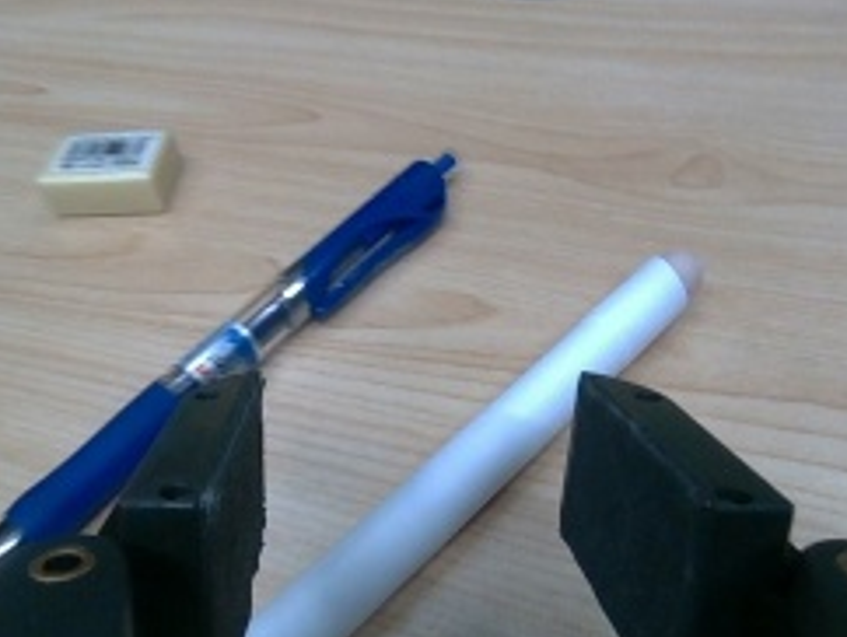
What's the minimum gripper opening that fits around the small eraser? Tell me briefly. Answer: 2.1 cm wide.
The length of the small eraser is what? Tell me briefly. Answer: close to 3.5 cm
Please tell me the depth of the small eraser as seen from the camera. Tell me briefly. Answer: The depth is 19.6 cm.
Measure how far the blue pen @ [397, 218] and the small eraser @ [110, 176] are from each other. Tell me briefly. Answer: I'd say 7.7 cm.
